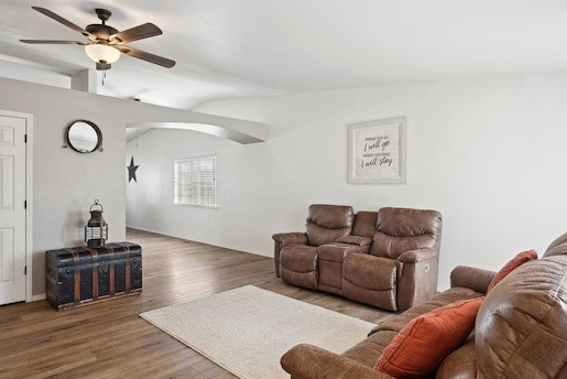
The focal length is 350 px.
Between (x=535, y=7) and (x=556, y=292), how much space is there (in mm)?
2384

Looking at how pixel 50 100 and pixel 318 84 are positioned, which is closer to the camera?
pixel 50 100

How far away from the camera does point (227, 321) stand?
329 centimetres

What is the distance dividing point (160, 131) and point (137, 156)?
1.48 m

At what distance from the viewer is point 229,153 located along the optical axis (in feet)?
22.7

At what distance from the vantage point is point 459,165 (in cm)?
438

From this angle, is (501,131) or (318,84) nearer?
(501,131)

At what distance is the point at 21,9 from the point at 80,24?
46 centimetres

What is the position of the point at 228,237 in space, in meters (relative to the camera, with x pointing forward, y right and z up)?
(6.95, -1.11, -0.96)

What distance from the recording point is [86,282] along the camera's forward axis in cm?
358

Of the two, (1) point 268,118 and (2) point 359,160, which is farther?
(1) point 268,118

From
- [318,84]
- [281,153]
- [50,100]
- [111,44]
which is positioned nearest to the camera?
[111,44]

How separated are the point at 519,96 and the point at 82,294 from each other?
5118 mm

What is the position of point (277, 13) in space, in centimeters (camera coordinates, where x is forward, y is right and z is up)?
(287, -5, 143)

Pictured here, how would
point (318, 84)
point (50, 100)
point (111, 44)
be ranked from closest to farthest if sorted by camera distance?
point (111, 44), point (50, 100), point (318, 84)

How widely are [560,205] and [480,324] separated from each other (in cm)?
349

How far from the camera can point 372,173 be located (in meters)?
5.05

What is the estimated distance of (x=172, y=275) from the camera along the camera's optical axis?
4849 mm

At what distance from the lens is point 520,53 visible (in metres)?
3.42

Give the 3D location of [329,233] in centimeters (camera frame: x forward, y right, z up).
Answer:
(487, 62, -60)

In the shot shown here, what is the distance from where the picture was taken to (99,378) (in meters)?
2.27

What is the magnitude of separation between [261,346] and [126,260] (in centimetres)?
199

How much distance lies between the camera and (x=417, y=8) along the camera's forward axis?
2.68m
